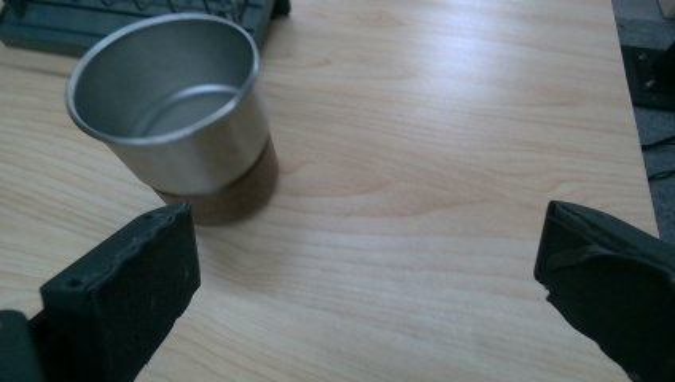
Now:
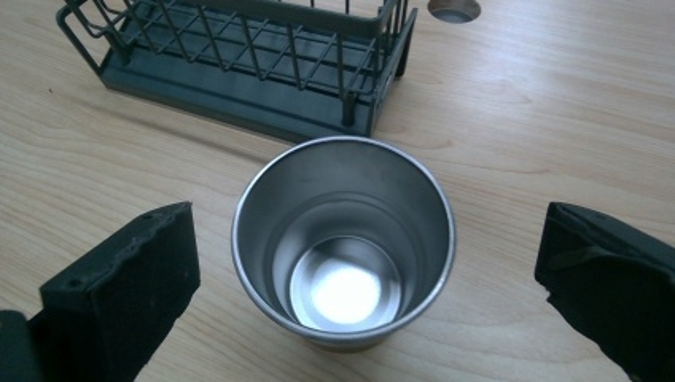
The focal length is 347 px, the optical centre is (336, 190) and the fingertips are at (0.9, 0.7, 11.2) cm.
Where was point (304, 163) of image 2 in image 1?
[152, 46]
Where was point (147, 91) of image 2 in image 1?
[45, 42]
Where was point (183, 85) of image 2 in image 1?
[79, 32]
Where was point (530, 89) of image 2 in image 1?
[405, 15]
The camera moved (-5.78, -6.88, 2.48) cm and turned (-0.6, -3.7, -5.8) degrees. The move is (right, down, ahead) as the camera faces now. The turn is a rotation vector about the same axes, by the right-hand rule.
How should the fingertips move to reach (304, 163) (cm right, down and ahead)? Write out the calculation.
In image 1: (152, 46)
Lens distortion: small
With the camera's turn undone = (152, 46) rotated by (0.6, 3.7, 5.8) degrees = (194, 30)
Disparity in y = 30 - 163 = -133 px
Pixels from centre = 30 - 190 = -160 px
Depth = (focal length * move down - pixels from centre * move ahead) / disparity = (347 * (-6.88) - (-160) * 2.48) / (-133) = (-2387.36 - (-396.8)) / (-133) = -1990.56 / (-133) = 15.0 cm
Right of the camera = (x - centre x) * depth / focal length = (304 - 336) * 15.0 / 347 = -1.4 cm
Down from the camera = (y - centre y) * depth / focal length = (163 - 190) * 15.0 / 347 = -1.2 cm
Offset = (right, down, depth) - fingertips = (-1.4, -1.2, 15.0) - (0.9, 0.7, 11.2) = (-2.3, -1.9, 3.8) cm
Between the fingers? no
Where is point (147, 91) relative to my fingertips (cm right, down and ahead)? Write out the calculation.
In image 1: (45, 42)
Lens distortion: small
With the camera's turn undone = (45, 42) rotated by (0.6, 3.7, 5.8) degrees = (95, 19)
Disparity in y = 19 - 91 = -72 px
Pixels from centre = 19 - 190 = -171 px
Depth = (focal length * move down - pixels from centre * move ahead) / disparity = (347 * (-6.88) - (-171) * 2.48) / (-72) = (-2387.36 - (-424.08)) / (-72) = -1963.28 / (-72) = 27.3 cm
Right of the camera: about -15.0 cm
Down from the camera: about -7.9 cm
Offset = (right, down, depth) - fingertips = (-15.0, -7.9, 27.3) - (0.9, 0.7, 11.2) = (-15.9, -8.6, 16.1) cm
Between the fingers? no
